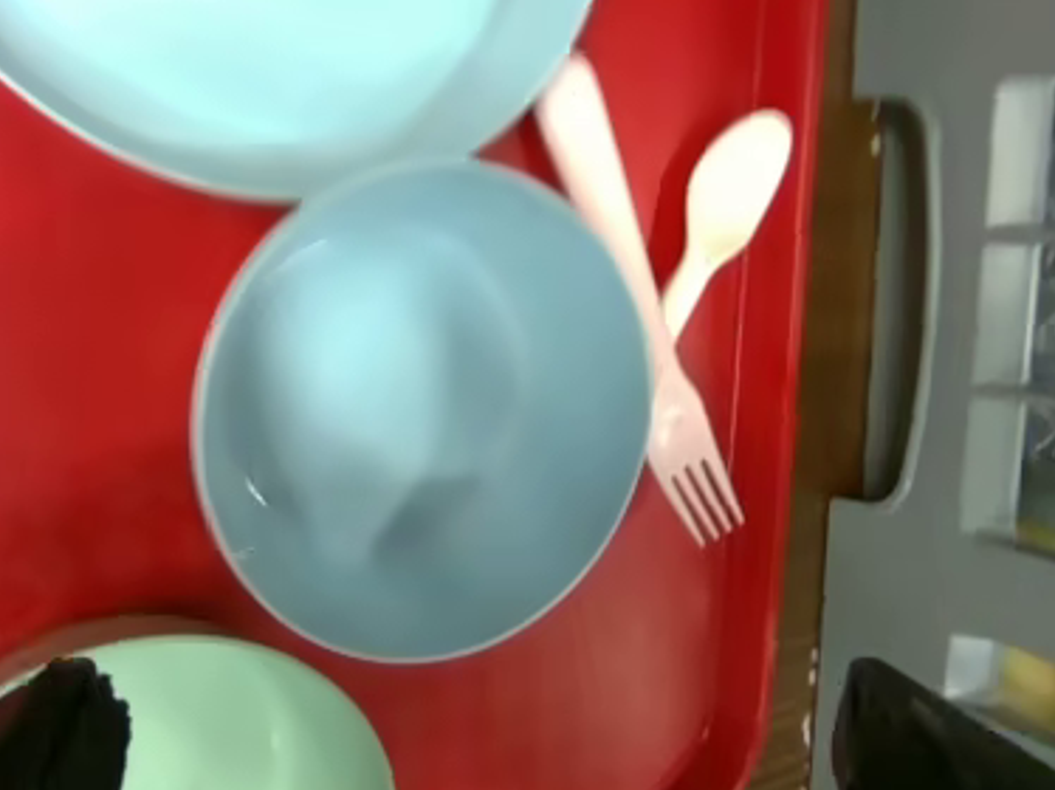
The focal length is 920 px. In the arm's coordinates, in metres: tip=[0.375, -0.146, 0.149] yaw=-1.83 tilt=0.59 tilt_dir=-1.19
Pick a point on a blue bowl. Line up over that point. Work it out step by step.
Blue bowl: pixel (421, 410)
Where the gripper would land: (217, 478)
Gap right in the image ≈ 0.065 m
Gap up in the image ≈ 0.006 m
Image right, in the arm's axes = (cos(yaw), sin(yaw)) = (cos(-1.83), sin(-1.83)) = (-0.256, -0.967)
Image up, in the arm's axes = (-sin(yaw), cos(yaw)) = (0.967, -0.256)
Move = gap right * image right + gap up * image up = 0.065 * (-0.256, -0.967) + 0.006 * (0.967, -0.256) = (-0.011, -0.064) m
Goal = tip + move = (0.375, -0.146) + (-0.011, -0.064) = (0.364, -0.210) m
Length of the move = sqrt((-0.011)^2 + (-0.064)^2) = 0.065 m
Lined up to begin with (within 0.02 m)? 0.065 >= 0.02, so no
